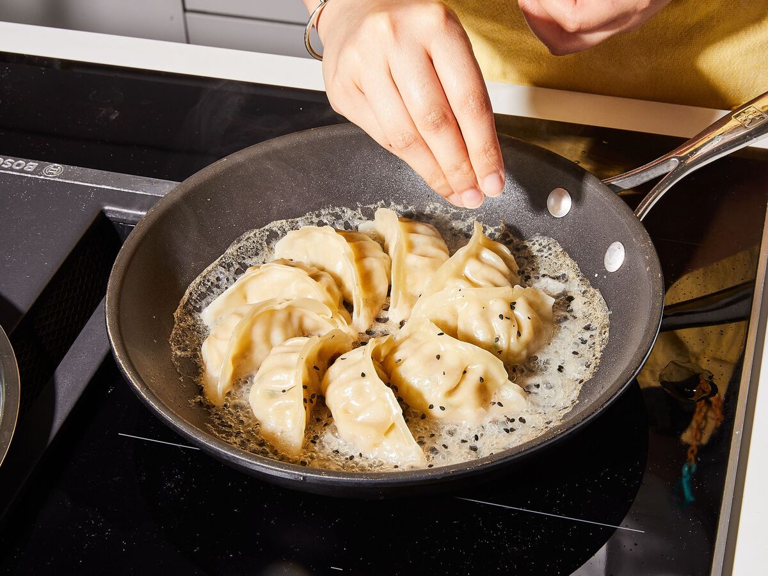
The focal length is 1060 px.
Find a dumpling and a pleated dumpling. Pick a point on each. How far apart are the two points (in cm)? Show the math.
Dumpling: pixel (276, 288), depth ≈ 58.5 cm
Pleated dumpling: pixel (449, 376), depth ≈ 53.0 cm
Offset in the image plane ≈ 10.2 cm
Depth offset = 58.5 − 53.0 = 5.5 cm
Total distance = √(offset in the image plane² + depth offset²) = √(10.2² + 5.5²) = 11.6 cm
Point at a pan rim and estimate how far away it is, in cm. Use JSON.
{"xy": [315, 473], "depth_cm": 45.1}
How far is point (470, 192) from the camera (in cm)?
53.3
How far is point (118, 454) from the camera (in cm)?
53.0
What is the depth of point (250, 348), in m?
0.56
